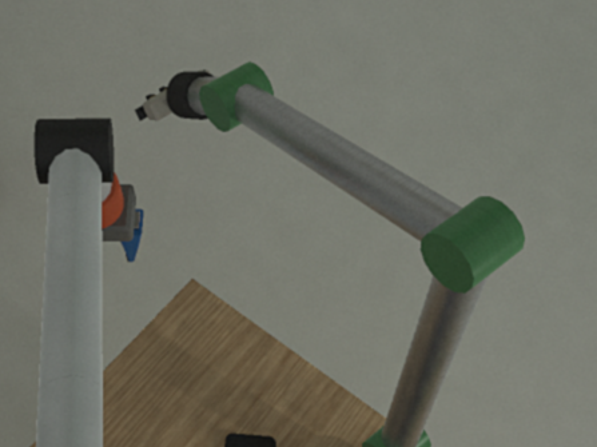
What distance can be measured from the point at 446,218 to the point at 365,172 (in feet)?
0.333

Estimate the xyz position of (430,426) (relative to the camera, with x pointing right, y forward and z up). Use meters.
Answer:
(0.336, 2.163, -0.517)

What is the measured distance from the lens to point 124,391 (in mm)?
1260

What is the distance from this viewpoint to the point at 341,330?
2.287 metres

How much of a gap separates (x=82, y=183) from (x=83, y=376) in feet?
0.633

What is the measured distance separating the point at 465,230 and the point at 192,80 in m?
0.441

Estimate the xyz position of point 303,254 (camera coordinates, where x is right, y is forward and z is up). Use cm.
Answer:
(1.5, 240.9, -8.8)

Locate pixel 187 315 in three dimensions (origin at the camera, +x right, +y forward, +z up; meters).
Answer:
(-0.179, 1.342, -0.148)

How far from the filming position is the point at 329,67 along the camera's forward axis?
2.834 meters

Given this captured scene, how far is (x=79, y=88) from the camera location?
8.757ft

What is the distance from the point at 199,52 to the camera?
281.2 centimetres

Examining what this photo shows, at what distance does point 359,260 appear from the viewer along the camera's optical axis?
241.7 cm

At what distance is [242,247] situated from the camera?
7.874 ft

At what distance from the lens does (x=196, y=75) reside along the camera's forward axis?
100.2 cm

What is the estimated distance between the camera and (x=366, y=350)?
2.262 m

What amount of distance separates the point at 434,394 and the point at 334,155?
0.949 feet
